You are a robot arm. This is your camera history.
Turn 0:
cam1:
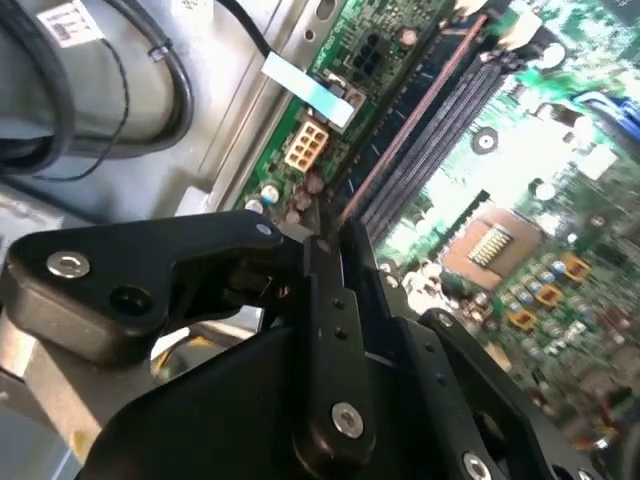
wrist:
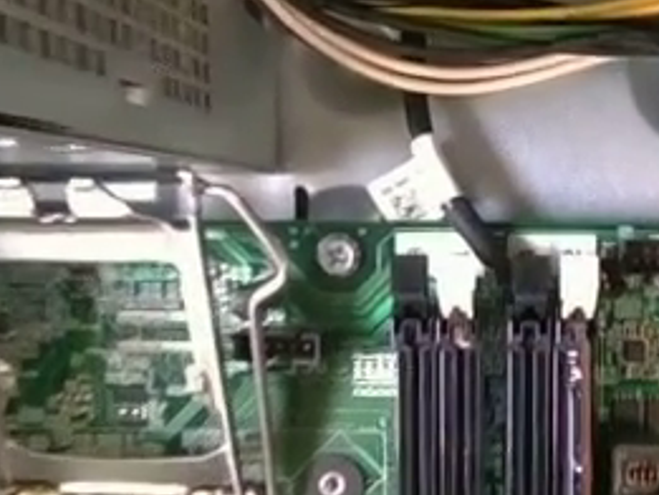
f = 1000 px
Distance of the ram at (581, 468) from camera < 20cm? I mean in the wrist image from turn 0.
yep
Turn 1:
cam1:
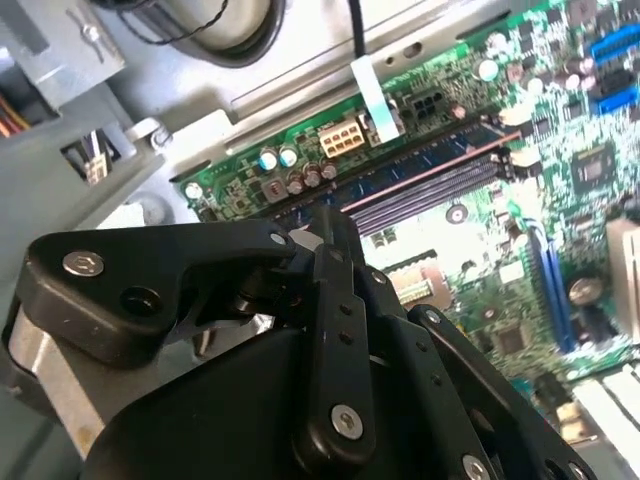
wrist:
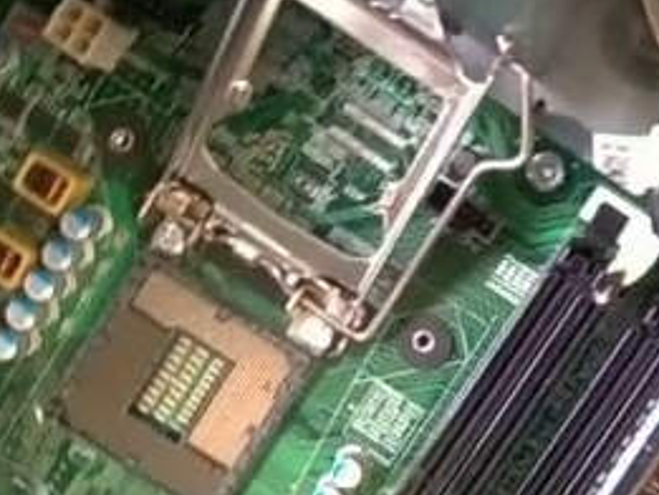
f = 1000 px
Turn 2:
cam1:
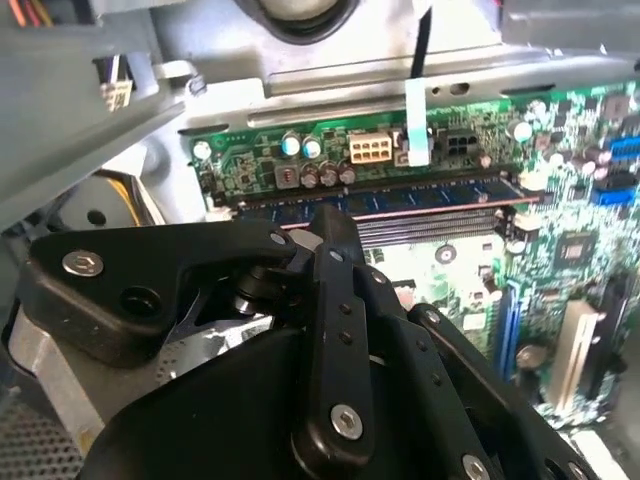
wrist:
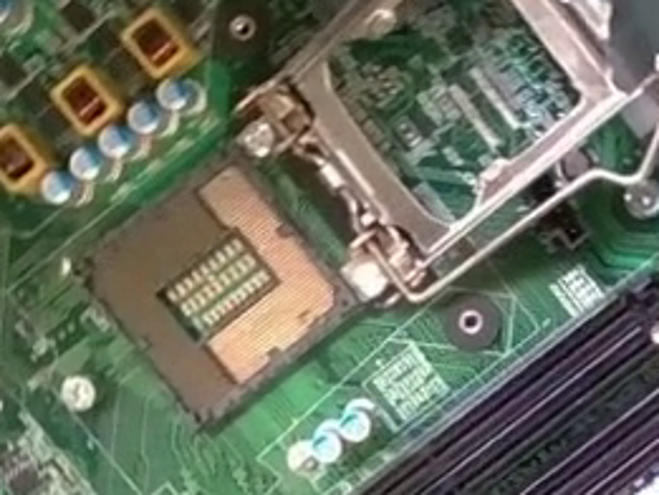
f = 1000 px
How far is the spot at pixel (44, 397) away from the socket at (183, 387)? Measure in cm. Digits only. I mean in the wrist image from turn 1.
3.0
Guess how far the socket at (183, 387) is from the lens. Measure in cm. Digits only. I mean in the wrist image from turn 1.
21.9
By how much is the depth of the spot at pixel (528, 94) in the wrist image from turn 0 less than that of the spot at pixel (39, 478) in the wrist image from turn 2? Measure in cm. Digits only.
3.0
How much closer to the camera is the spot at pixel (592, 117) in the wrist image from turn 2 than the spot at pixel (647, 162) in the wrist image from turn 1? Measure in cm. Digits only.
2.7
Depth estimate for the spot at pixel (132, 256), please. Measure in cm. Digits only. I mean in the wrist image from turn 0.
17.3
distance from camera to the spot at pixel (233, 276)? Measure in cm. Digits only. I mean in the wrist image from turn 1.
21.5
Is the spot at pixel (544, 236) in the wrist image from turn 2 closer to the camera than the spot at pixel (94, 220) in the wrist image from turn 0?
nope
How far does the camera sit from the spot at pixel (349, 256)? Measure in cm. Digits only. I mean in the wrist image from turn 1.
20.5
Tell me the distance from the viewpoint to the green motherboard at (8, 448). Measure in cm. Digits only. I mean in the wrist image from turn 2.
22.1
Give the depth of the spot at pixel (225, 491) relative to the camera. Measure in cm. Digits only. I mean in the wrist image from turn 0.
18.9
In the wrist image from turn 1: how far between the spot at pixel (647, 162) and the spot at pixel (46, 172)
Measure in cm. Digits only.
12.3
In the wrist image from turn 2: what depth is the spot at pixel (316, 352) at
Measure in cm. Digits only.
21.0
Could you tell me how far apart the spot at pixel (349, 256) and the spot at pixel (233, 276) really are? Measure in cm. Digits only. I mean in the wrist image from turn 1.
2.6
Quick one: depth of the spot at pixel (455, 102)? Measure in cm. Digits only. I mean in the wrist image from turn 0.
19.1
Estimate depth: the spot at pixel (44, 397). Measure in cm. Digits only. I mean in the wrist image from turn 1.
22.5
